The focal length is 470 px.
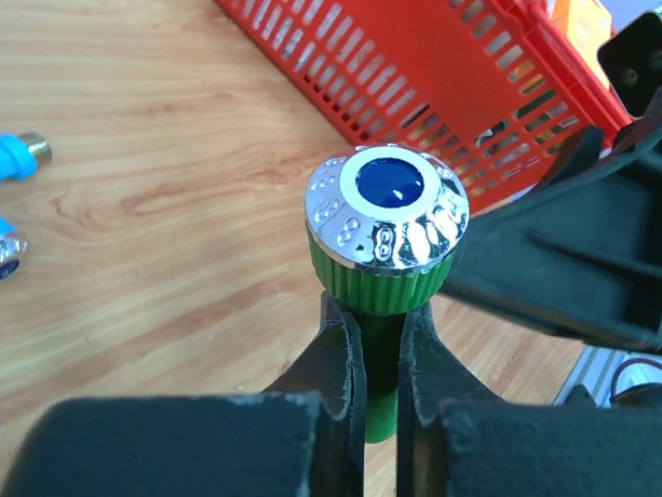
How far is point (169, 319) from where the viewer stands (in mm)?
327

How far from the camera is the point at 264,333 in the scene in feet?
1.185

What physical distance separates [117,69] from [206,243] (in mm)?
164

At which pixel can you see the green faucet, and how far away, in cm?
(387, 219), 9.7 cm

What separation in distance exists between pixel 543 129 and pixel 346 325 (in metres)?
0.368

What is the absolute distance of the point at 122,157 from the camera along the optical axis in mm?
365

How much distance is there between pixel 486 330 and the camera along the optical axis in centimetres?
51.9

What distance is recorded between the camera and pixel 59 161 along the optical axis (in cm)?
33.7

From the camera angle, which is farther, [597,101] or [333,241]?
[597,101]

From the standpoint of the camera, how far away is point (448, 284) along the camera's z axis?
14.9 cm

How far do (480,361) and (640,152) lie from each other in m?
0.381

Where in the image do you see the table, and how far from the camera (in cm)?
(137,149), 37.5 cm

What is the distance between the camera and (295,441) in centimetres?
3.3

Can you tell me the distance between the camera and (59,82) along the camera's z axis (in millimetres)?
365

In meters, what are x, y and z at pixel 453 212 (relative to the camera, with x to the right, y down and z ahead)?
(0.027, -0.008, 0.101)

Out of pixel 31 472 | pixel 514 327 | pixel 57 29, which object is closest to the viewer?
pixel 31 472

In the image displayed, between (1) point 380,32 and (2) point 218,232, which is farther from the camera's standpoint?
(1) point 380,32

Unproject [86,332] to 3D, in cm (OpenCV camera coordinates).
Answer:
(-14.4, 5.0, 29.6)

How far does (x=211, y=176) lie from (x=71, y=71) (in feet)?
0.406
